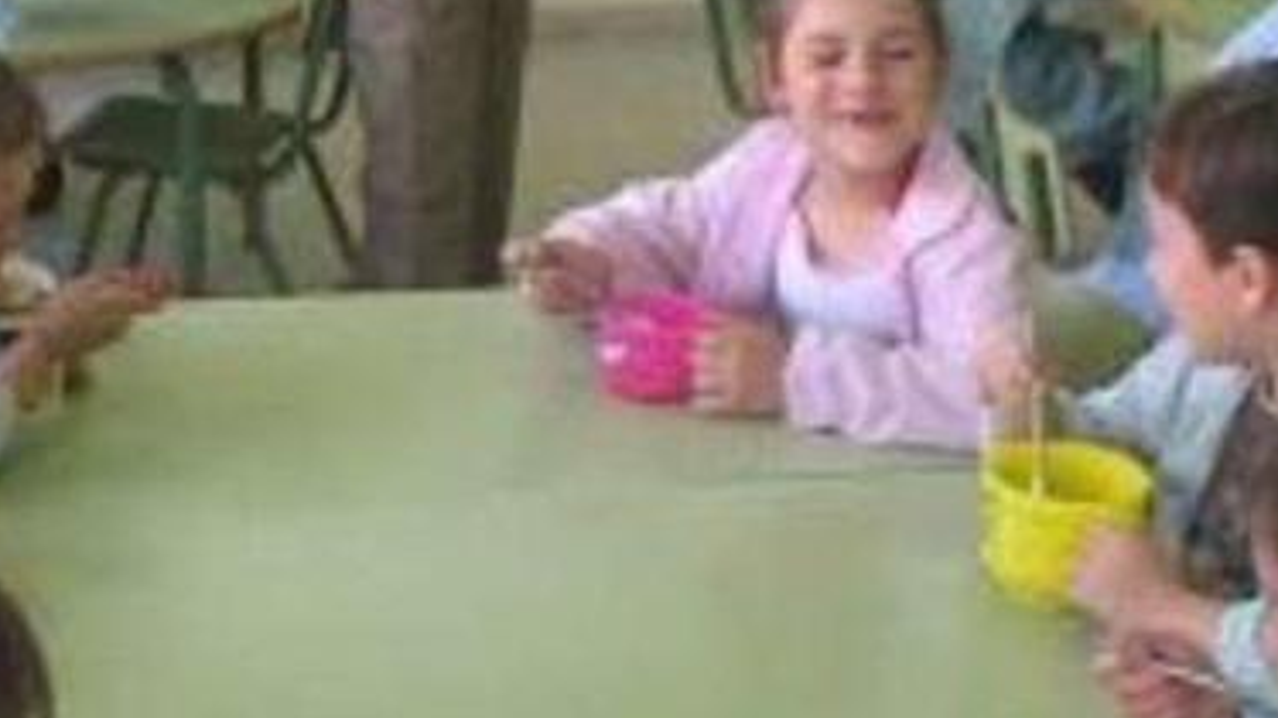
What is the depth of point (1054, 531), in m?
2.227
